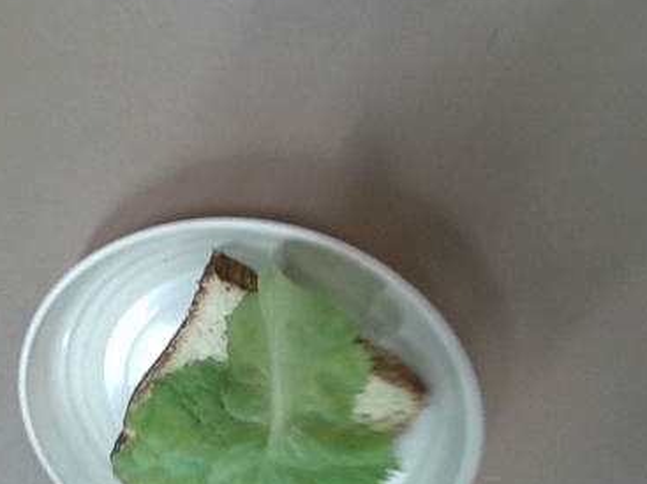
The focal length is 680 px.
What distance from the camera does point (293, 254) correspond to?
0.262m

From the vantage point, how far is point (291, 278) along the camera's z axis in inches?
10.59

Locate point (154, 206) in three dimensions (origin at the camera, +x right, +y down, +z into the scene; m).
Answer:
(-0.069, -0.014, 0.276)

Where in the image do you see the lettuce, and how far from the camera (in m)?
(261, 453), 0.233 m

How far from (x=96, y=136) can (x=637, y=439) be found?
0.264 metres

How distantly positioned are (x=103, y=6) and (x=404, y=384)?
185 millimetres

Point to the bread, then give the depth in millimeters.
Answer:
(208, 319), 274 millimeters

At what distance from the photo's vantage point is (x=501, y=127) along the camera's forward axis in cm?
25.4

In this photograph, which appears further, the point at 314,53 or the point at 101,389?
the point at 101,389

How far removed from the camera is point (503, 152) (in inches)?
10.13

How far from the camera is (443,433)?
11.51 inches

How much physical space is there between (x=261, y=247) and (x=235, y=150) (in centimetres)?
3.8

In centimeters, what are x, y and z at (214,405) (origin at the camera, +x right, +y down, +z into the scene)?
(-4.1, 6.1, 24.8)

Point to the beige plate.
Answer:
(74, 396)

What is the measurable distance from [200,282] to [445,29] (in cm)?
12.8

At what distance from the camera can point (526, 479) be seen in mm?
318

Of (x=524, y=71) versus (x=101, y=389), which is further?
(x=101, y=389)

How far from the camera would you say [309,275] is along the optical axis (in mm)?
267

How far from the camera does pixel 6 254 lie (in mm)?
289
